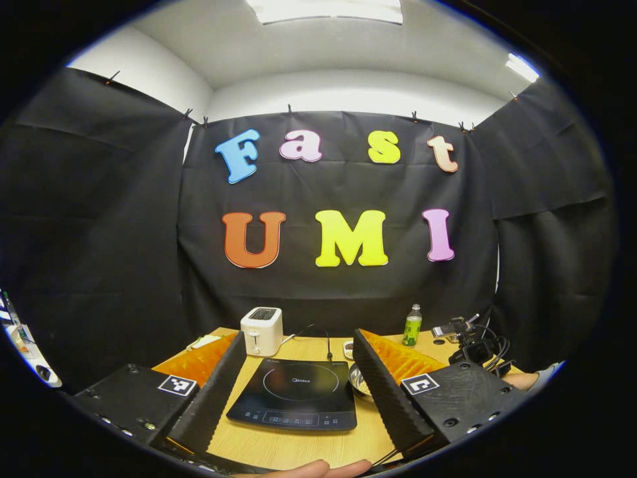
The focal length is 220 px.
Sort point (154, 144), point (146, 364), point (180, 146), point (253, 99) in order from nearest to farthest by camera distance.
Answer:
1. point (146, 364)
2. point (154, 144)
3. point (180, 146)
4. point (253, 99)

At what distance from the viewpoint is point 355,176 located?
102.7cm

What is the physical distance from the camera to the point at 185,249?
92.2 centimetres

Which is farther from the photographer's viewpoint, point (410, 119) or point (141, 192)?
point (410, 119)

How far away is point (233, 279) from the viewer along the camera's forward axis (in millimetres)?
927

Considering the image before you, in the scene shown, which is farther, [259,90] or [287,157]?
[259,90]

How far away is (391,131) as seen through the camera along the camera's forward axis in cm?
106.1

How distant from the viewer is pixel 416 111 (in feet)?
3.718

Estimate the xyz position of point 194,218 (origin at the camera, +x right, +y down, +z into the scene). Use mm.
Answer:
(-632, -121, 947)

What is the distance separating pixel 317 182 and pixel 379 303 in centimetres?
73.0

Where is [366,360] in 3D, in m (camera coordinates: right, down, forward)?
(0.031, 0.083, 0.108)

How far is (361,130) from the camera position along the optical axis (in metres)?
1.056

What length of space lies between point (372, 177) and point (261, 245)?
675 millimetres

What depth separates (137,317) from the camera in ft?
1.892

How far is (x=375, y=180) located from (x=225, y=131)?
0.923m

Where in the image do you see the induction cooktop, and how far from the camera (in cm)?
[295,394], 36.8 cm

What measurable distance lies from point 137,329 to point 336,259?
981 millimetres

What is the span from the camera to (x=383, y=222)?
1000 mm
